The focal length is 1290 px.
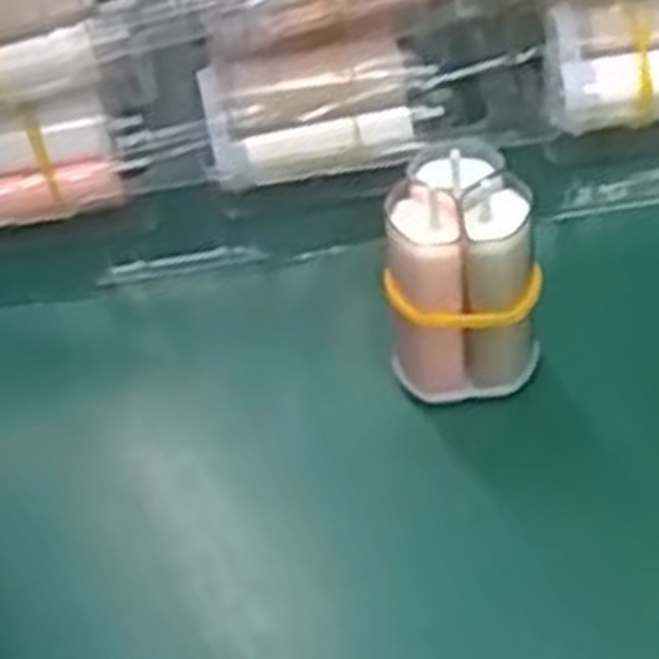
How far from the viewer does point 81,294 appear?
0.391 meters

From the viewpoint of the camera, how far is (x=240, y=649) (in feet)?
1.045

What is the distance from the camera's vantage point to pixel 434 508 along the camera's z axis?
0.336 metres

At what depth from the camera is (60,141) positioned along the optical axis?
0.392m

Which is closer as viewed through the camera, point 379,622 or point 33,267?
point 379,622

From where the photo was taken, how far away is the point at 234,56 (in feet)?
1.306

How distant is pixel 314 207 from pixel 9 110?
92 millimetres

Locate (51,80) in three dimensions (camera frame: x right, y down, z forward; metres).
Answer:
(-0.079, -0.070, 0.387)

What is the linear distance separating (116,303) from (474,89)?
0.401 feet

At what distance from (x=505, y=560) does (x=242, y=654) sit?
0.070 m

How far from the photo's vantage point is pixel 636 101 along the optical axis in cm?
38.1

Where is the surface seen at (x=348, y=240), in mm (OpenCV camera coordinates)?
(6, -26, 395)

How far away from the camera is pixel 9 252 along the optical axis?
1.330 feet

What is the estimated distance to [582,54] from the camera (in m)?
0.382

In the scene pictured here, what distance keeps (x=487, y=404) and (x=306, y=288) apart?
7.0cm

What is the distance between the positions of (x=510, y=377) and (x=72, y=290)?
13.3 cm

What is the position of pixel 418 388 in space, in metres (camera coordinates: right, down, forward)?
(0.024, 0.016, 0.351)

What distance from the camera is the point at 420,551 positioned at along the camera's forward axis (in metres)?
0.329

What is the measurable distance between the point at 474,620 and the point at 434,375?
6.9 centimetres

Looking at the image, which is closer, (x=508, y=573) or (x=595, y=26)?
(x=508, y=573)

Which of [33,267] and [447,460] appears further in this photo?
[33,267]
